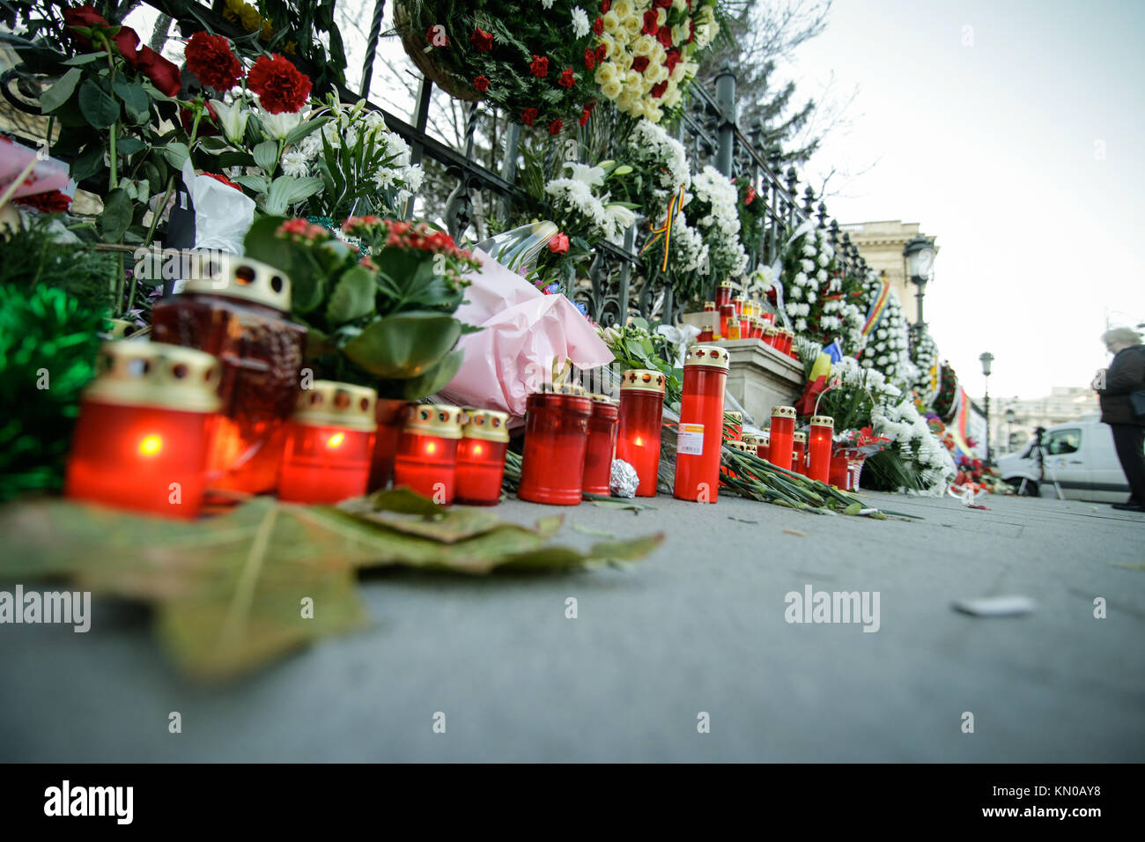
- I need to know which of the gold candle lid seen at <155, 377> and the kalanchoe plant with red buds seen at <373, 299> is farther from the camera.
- the kalanchoe plant with red buds
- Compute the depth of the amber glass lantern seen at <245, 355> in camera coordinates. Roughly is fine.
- ~0.39 metres
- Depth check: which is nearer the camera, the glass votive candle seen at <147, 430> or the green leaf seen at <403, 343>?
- the glass votive candle
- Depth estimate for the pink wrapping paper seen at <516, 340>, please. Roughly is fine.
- ~0.70 metres
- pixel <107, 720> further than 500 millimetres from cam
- no
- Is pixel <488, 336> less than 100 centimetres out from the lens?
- yes
